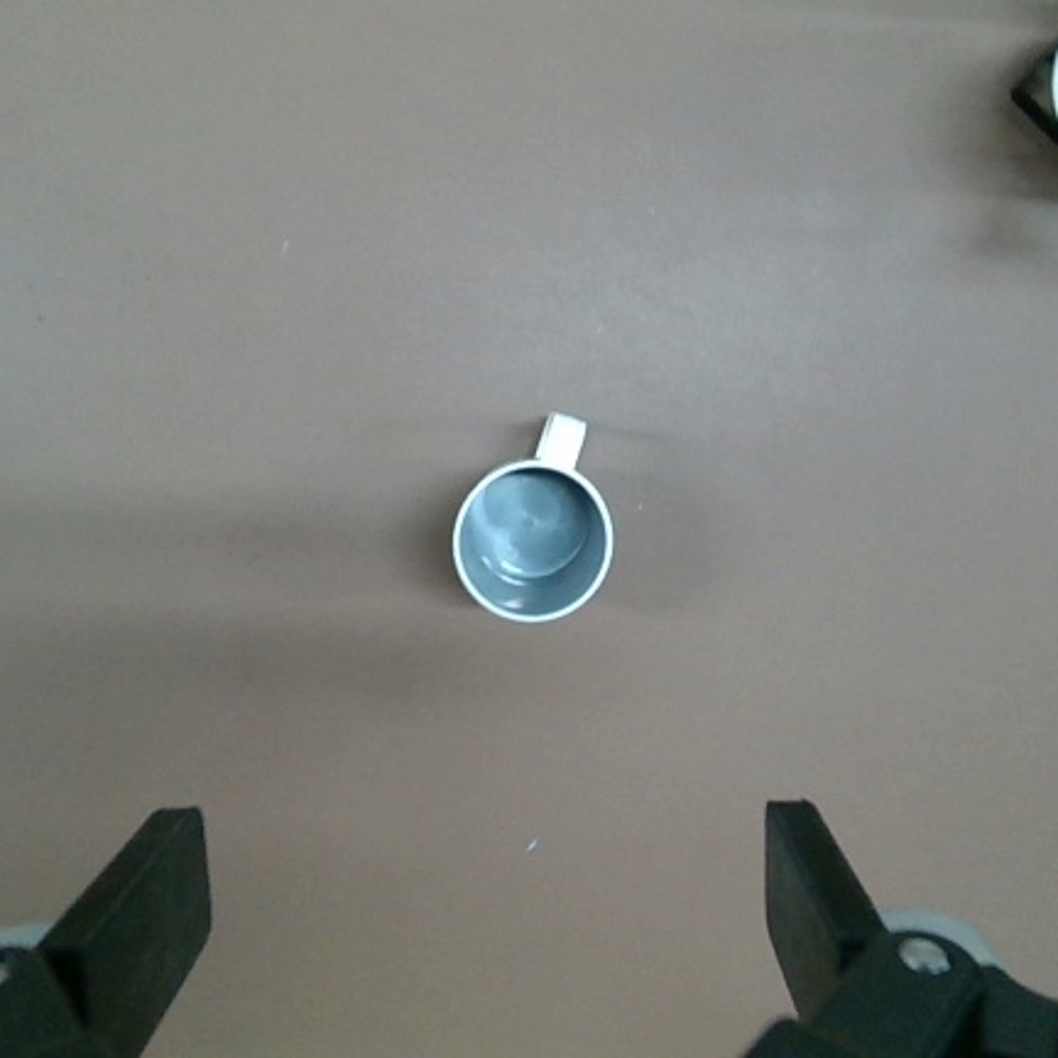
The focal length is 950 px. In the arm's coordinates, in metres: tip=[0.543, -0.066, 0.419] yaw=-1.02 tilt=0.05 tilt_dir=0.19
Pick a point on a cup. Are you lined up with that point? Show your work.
Cup: pixel (532, 530)
Going straight down, the gripper lands at: (515, 528)
Offset right in the picture ≈ 0.010 m
Offset up in the picture ≈ 0.000 m
Picture right, in the arm's axes = (cos(yaw), sin(yaw)) = (cos(-1.02), sin(-1.02)) = (0.523, -0.852)
Picture up, in the arm's axes = (-sin(yaw), cos(yaw)) = (0.852, 0.523)
Move = offset right * picture right + offset up * picture up = 0.010 * (0.523, -0.852) + 0.000 * (0.852, 0.523) = (0.005, -0.009) m
Goal = tip + move = (0.543, -0.066) + (0.005, -0.009) = (0.548, -0.075) m
Length of the move = sqrt(0.005^2 + (-0.009)^2) = 0.010 m
Lined up (within 0.02 m)? 0.010 < 0.02, so yes
